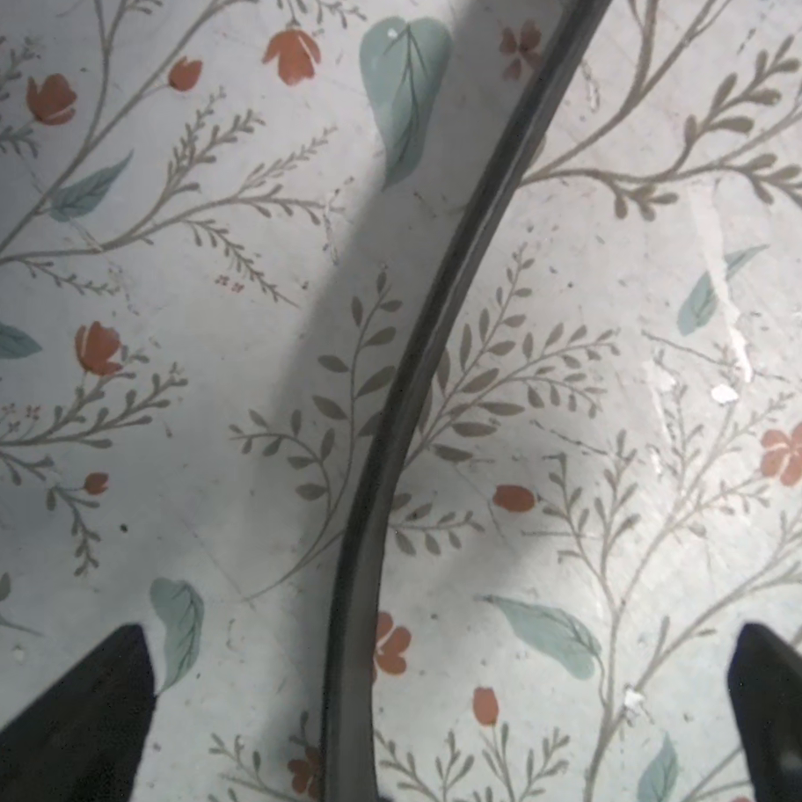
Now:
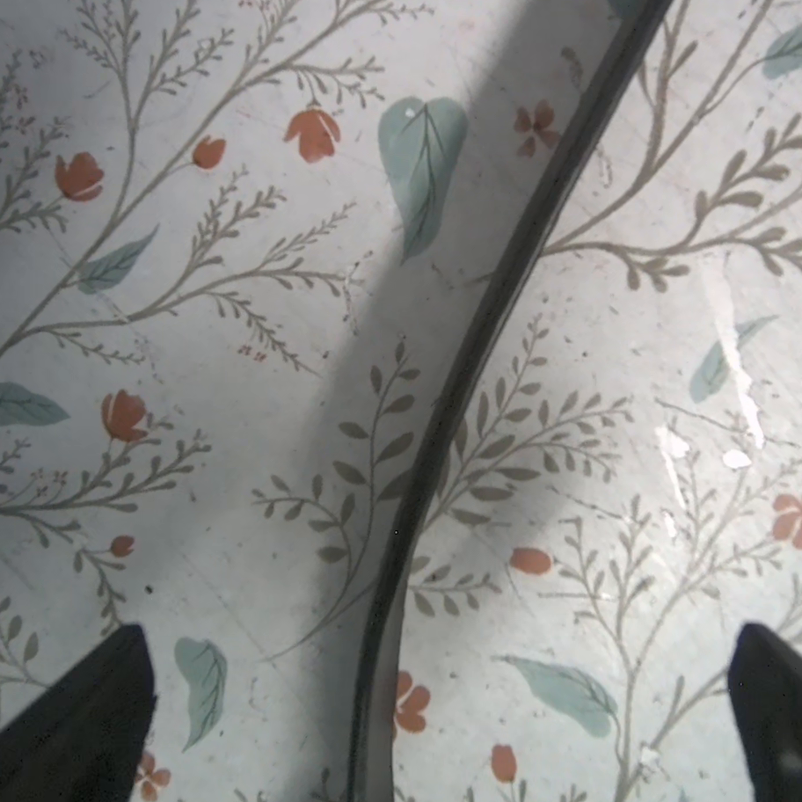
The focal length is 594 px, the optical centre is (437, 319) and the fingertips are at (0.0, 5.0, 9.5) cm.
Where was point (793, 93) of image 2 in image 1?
[785, 14]
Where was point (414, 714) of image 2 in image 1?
[395, 656]
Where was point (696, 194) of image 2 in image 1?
[685, 119]
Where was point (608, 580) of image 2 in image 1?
[593, 519]
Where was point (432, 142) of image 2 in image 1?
[415, 64]
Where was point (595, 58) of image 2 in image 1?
out of view
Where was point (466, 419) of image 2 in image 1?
[447, 351]
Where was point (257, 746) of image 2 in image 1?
[234, 689]
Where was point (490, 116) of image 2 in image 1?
[475, 37]
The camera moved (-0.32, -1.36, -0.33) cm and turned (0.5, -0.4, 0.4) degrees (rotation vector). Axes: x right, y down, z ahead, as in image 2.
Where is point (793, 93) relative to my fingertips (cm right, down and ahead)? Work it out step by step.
Same point in image 1: (785, 14)
Lens distortion: small
Corrected for the turn = (785, 14) rotated by (-0.5, 0.4, -0.4) degrees = (787, 17)
Parallax in y = 17 − 93 = -76 px
Pixels from centre = 17 − 319 = -302 px
Depth = (focal length × move down − pixels from centre × move ahead) ÷ parallax = (594 × (-1.36) − (-302) × (-0.33)) ÷ (-76) = (-807.84 − 99.66) ÷ (-76) = -907.5 ÷ (-76) = 11.9 cm
Right of the camera ≈ 7.1 cm
Down from the camera ≈ -4.3 cm
Offset = (right, down, depth) − fingertips = (7.1, -4.3, 11.9) − (0.0, 5.0, 9.5) = (7.1, -9.3, 2.4) cm
Between the fingers? no
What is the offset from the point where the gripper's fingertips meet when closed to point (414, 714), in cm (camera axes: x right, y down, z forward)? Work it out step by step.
Same point in image 1: (395, 656)
Lens distortion: small
Corrected for the turn = (395, 656) rotated by (-0.5, 0.4, -0.4) degrees = (401, 663)
Parallax in y = 663 − 714 = -51 px
Pixels from centre = 663 − 319 = 344 px
Depth = (focal length × move down − pixels from centre × move ahead) ÷ parallax = (594 × (-1.36) − 344 × (-0.33)) ÷ (-51) = (-807.84 − (-113.52)) ÷ (-51) = -694.32 ÷ (-51) = 13.6 cm
Right of the camera ≈ -0.5 cm
Down from the camera ≈ 8.5 cm
Offset = (right, down, depth) − fingertips = (-0.5, 8.5, 13.6) − (0.0, 5.0, 9.5) = (-0.5, 3.5, 4.1) cm
Between the fingers? no
